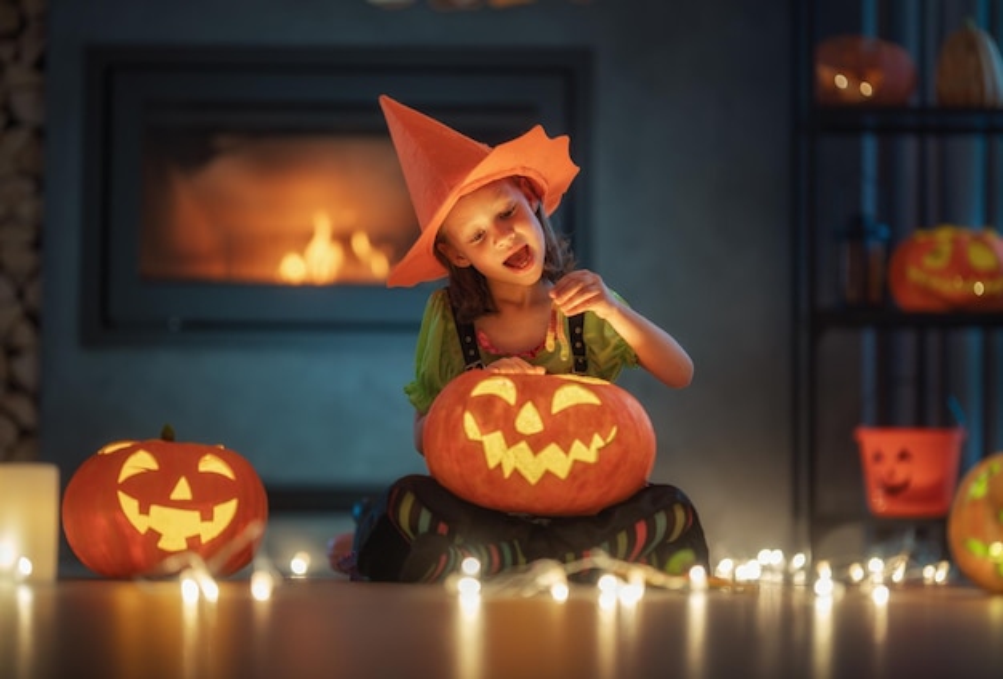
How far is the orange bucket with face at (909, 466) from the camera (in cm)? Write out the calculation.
Opposite edges: (854, 435), (964, 435)
Real span ≈ 23.1 cm
Span in the image = 964 - 854 = 110 px
Focal length ≈ 2230 px
Distance = focal length × real span / span in the image = 2230 × 23.1 / 110 = 468.3 cm
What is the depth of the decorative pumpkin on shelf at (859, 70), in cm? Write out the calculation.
Opposite edges: (815, 69), (915, 69)
Real span ≈ 21.5 cm
Span in the image = 915 - 815 = 100 px
Distance = focal length × real span / span in the image = 2230 × 21.5 / 100 = 479.4 cm
